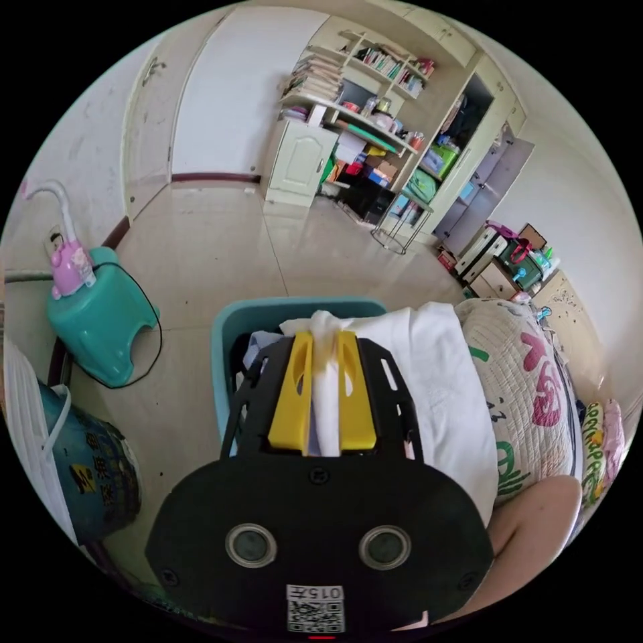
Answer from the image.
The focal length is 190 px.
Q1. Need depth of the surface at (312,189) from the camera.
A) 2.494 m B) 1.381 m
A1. B

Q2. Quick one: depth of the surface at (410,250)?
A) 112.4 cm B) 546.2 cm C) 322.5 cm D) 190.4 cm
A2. D

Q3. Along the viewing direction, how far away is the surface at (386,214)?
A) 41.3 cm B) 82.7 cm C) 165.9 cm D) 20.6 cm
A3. C

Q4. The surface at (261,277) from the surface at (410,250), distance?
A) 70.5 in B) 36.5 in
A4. A

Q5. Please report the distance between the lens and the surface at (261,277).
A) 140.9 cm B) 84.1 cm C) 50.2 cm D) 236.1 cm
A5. B

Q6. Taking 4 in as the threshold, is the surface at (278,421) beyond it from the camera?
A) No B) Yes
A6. A

